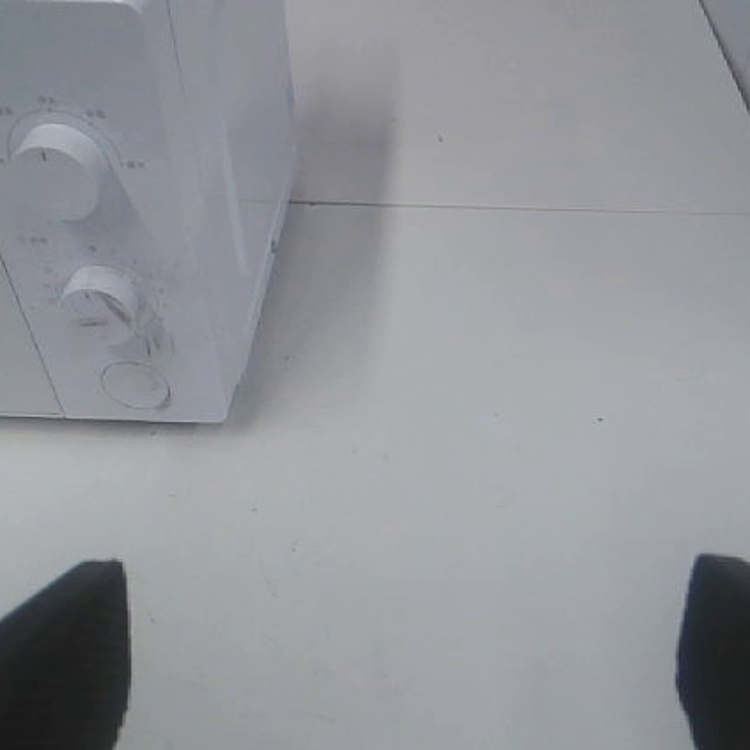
Query: Need the left-right offset of the small round white timer dial at pixel (57, 169) wrt the fingertips. In mm, please. A rough figure will do.
Result: left: 138
Query: find the forward offset of the small round white timer dial at pixel (57, 169) from the fingertips along the gripper's axis
In mm, please. A rough figure will do.
Result: 278
